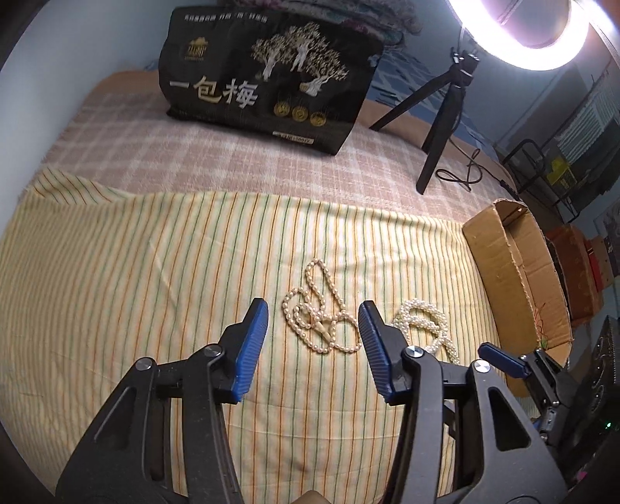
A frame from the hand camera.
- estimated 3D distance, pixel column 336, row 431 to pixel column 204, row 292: 145 mm
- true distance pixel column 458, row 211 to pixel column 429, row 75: 974 mm
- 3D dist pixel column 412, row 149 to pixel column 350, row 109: 174 mm
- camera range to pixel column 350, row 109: 215 mm
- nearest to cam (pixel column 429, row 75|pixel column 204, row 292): pixel column 204, row 292
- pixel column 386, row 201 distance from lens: 256 mm
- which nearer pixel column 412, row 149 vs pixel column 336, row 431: pixel column 336, row 431
